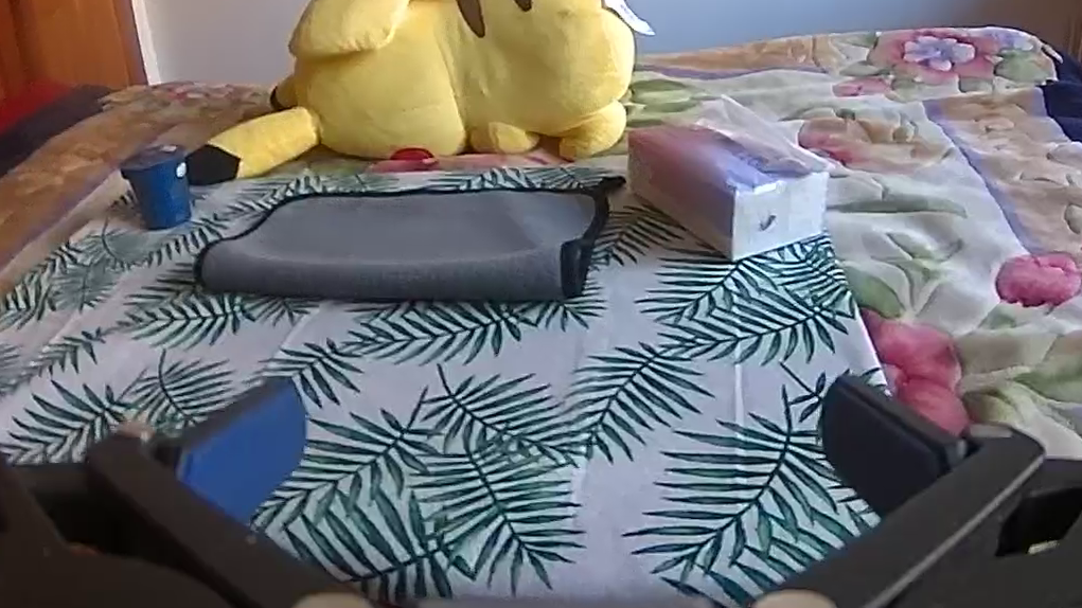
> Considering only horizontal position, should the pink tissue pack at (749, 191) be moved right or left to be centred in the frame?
Left
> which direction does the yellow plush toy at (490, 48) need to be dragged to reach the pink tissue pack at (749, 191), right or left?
Right
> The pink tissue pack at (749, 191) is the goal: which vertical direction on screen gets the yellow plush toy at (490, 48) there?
Down
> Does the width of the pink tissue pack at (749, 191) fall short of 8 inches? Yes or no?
Yes
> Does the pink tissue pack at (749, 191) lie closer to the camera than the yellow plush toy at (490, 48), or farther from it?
Closer
